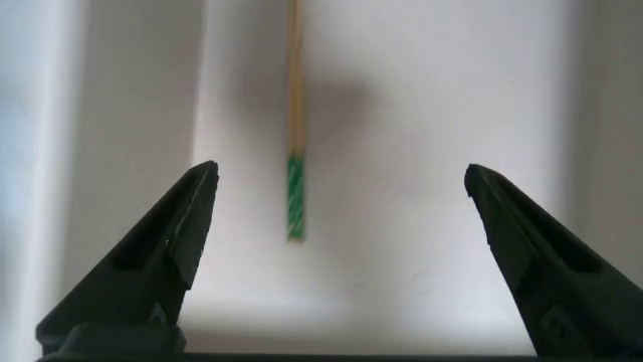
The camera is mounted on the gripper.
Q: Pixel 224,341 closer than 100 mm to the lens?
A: no
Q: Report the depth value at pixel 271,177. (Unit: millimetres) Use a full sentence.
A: From where the picture was taken, pixel 271,177 is about 280 mm away.
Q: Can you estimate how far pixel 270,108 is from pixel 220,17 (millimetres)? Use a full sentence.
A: The distance from pixel 220,17 to pixel 270,108 is 89 mm.
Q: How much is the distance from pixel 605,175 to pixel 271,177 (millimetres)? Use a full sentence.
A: The 3D distance between pixel 605,175 and pixel 271,177 comes to 256 mm.
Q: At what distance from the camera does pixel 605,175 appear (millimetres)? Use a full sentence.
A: Seen from the camera, pixel 605,175 lies at a depth of 243 mm.
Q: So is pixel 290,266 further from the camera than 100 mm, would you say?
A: yes
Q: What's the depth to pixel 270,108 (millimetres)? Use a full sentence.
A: Pixel 270,108 appears at a camera distance of 280 mm.
